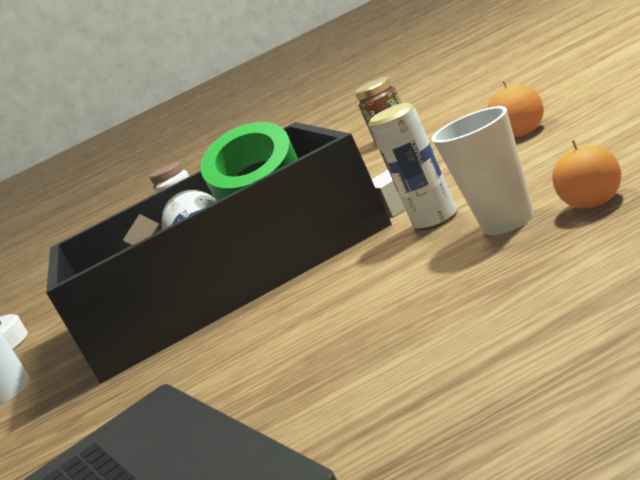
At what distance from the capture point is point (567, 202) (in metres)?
0.81

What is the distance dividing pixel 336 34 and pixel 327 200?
8.707 feet

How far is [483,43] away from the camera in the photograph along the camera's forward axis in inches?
73.65

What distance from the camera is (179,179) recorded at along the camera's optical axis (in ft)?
4.66

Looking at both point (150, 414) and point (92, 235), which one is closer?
point (150, 414)

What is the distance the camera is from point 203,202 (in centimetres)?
106.2

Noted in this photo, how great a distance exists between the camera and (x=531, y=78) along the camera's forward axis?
139.2cm

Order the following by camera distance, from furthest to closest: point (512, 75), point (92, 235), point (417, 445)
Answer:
point (512, 75) → point (92, 235) → point (417, 445)

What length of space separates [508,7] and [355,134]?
817mm

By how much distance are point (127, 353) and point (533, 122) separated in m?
0.57

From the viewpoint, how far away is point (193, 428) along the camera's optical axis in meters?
0.73

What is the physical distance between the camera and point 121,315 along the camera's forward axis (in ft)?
3.15

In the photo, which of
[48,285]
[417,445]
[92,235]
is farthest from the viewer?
[92,235]

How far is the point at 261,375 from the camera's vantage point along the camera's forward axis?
0.80 metres

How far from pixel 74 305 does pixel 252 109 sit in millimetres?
1664

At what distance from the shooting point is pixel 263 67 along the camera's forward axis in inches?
142.33

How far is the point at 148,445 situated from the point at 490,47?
1.30 m

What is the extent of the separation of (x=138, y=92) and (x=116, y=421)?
358.8 centimetres

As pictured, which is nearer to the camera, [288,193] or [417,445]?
[417,445]

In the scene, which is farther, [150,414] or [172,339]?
[172,339]

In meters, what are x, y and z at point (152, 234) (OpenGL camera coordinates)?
(-0.193, 0.006, -1.004)

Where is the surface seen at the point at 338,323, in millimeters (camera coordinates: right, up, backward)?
(18, -80, -832)

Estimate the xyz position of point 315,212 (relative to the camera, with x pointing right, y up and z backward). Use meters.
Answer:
(-0.005, 0.032, -1.001)
